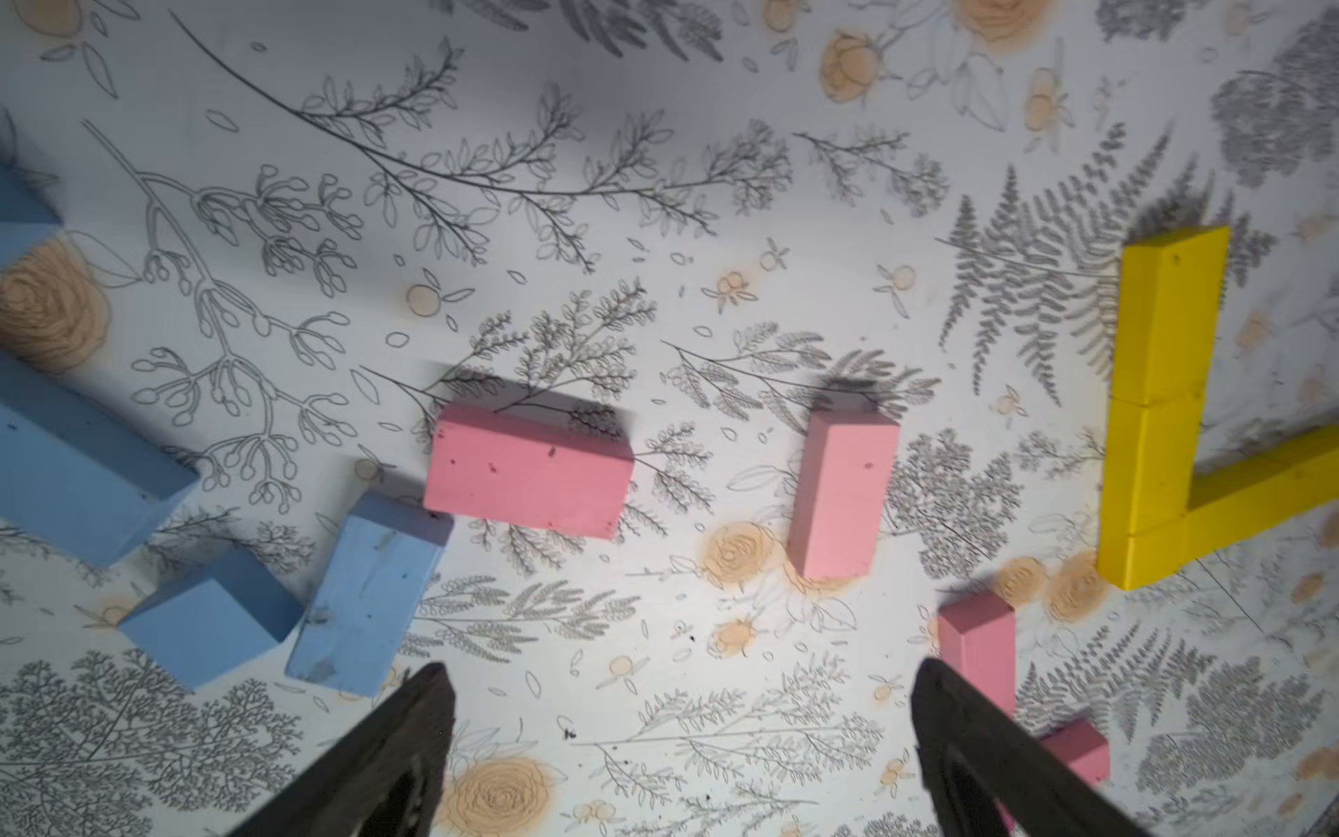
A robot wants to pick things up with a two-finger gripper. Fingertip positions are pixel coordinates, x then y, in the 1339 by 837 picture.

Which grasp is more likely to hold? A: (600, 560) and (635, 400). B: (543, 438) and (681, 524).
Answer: A

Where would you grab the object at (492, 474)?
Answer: [[519, 539], [551, 391]]

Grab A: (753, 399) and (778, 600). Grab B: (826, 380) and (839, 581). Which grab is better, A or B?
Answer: B

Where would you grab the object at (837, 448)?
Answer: [[773, 489], [893, 486]]

